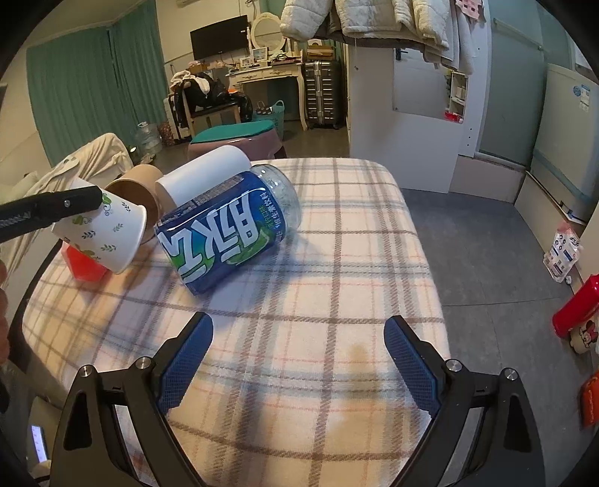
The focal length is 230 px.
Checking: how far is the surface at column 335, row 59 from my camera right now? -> about 156.2 cm
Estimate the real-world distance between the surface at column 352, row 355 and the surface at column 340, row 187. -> about 19.9 cm
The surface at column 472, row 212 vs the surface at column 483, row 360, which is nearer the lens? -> the surface at column 483, row 360
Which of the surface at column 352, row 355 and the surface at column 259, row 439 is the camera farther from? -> the surface at column 352, row 355
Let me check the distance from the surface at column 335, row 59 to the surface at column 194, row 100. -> about 129.6 cm
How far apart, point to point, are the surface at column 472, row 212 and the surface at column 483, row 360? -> about 84.8 cm
